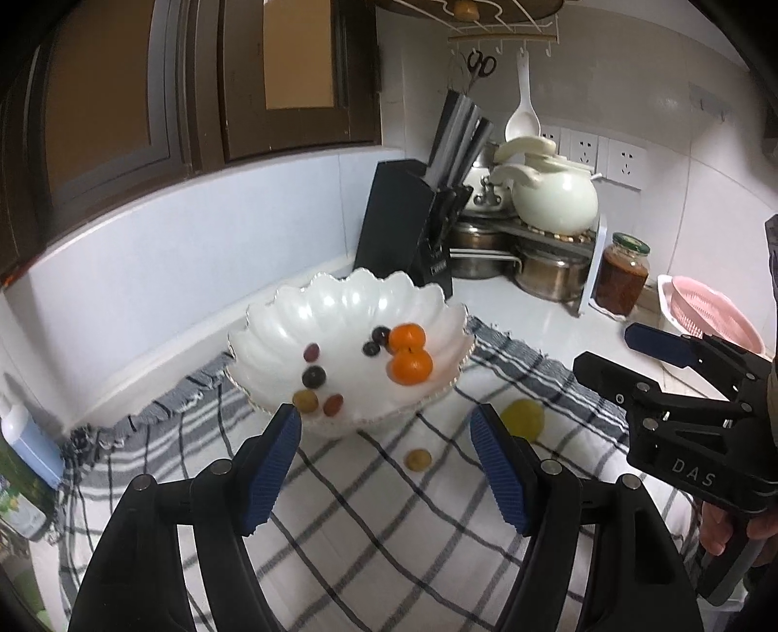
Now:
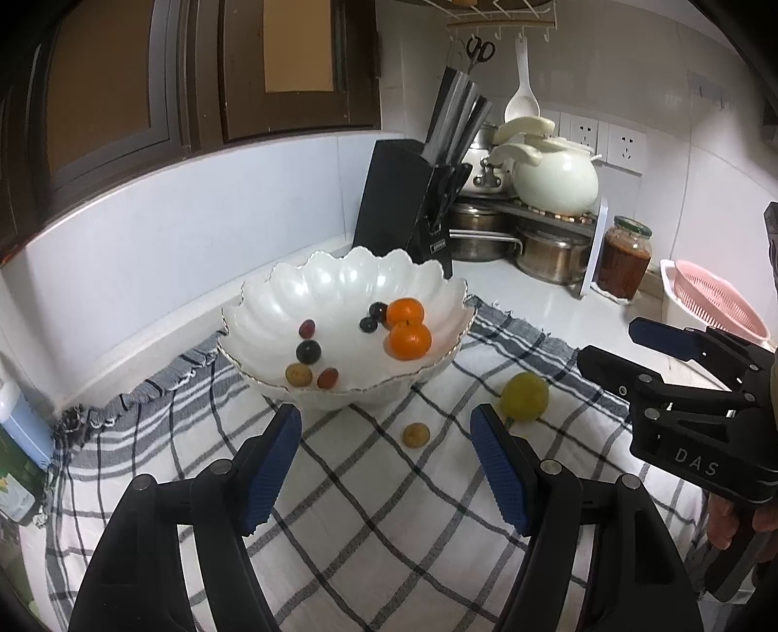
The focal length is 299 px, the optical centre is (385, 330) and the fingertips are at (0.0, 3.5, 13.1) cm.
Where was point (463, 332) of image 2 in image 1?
[463, 359]
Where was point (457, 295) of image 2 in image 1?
[458, 321]
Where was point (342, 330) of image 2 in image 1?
[346, 355]
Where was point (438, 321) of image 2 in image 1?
[439, 346]
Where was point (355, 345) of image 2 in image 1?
[359, 370]
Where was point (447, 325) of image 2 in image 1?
[448, 351]
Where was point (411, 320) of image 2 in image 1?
[413, 347]
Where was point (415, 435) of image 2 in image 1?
[418, 460]
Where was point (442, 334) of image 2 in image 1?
[443, 359]
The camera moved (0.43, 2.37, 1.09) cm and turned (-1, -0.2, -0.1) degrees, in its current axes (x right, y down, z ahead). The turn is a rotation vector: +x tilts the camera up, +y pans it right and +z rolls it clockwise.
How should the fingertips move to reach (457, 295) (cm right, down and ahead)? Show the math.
Match in image 1: (458, 321)
Lens distortion: small
With the camera's turn undone = (458, 321) rotated by (1, 0.2, 0.1) degrees = (459, 316)
Disparity in y = 316 - 295 = 21 px
Pixels from centre = 316 - 330 = -14 px
Depth = (focal length * move down - pixels from centre * move ahead) / disparity = (299 * 2.37 - (-14) * 1.09) / 21 = (708.63 - (-15.26)) / 21 = 723.89 / 21 = 34.5 cm
Right of the camera ≈ 8.5 cm
Down from the camera ≈ -4.1 cm
Offset = (right, down, depth) - fingertips = (8.5, -4.1, 34.5) - (0.0, 3.5, 13.1) = (8.5, -7.6, 21.4) cm
Between the fingers? no
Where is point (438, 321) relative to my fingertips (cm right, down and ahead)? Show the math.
Match in image 1: (439, 346)
Lens distortion: small
With the camera's turn undone = (439, 346) rotated by (1, 0.2, 0.1) degrees = (440, 341)
Disparity in y = 341 - 321 = 20 px
Pixels from centre = 341 - 330 = 11 px
Depth = (focal length * move down - pixels from centre * move ahead) / disparity = (299 * 2.37 - 11 * 1.09) / 20 = (708.63 - 11.99) / 20 = 696.64 / 20 = 34.8 cm
Right of the camera = (x - centre x) * depth / focal length = (438 - 385) * 34.8 / 299 = 6.2 cm
Down from the camera = (y - centre y) * depth / focal length = (321 - 330) * 34.8 / 299 = -1.0 cm
Offset = (right, down, depth) - fingertips = (6.2, -1.0, 34.8) - (0.0, 3.5, 13.1) = (6.2, -4.5, 21.7) cm
Between the fingers? no
